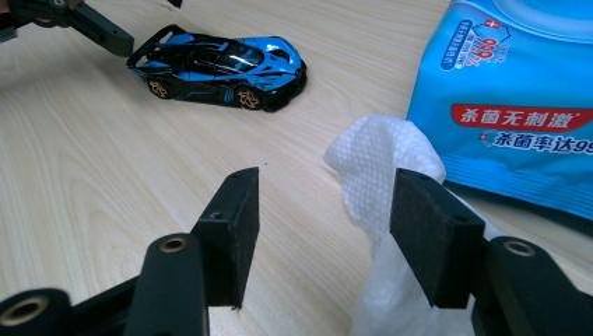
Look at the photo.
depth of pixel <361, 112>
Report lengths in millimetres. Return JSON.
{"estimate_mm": 217}

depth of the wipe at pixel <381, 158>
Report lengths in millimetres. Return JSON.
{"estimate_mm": 153}

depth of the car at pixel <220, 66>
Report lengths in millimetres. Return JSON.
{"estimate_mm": 242}

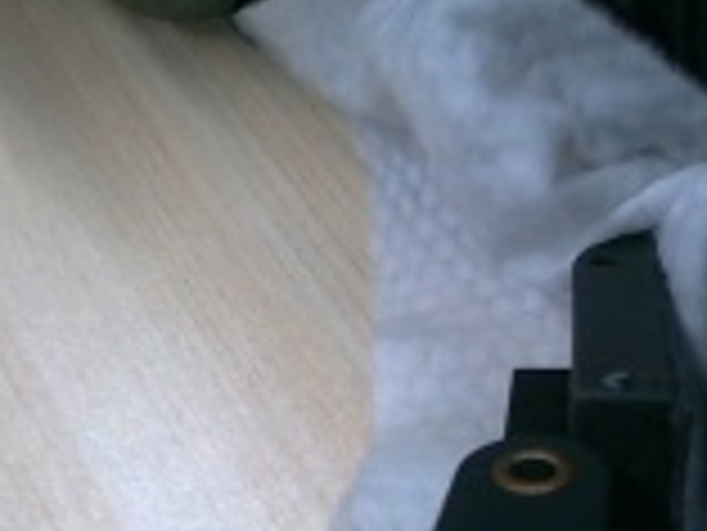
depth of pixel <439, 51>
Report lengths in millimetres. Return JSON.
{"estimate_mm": 114}

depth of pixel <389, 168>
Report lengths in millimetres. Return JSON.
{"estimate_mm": 130}

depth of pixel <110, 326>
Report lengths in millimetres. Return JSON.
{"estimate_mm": 140}

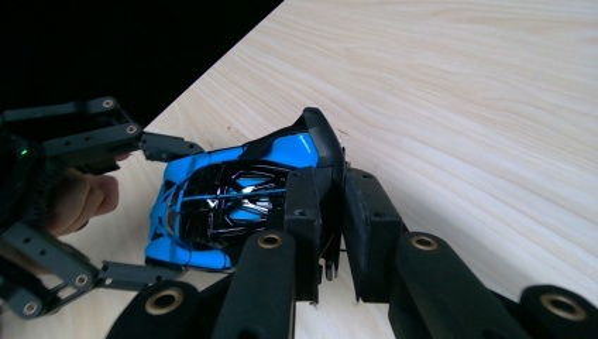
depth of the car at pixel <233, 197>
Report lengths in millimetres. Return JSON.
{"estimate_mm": 133}

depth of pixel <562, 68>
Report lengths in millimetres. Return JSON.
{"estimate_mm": 195}

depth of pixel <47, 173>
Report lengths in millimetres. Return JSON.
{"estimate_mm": 165}

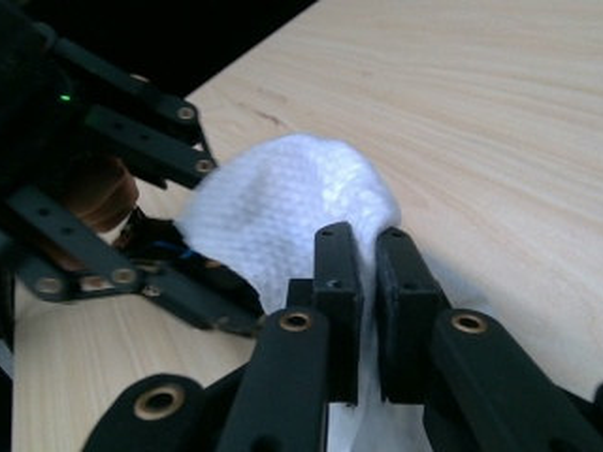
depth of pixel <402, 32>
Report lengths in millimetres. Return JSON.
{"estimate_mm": 360}

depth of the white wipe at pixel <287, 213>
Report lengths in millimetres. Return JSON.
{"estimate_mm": 128}

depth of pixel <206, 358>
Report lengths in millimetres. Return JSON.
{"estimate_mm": 217}

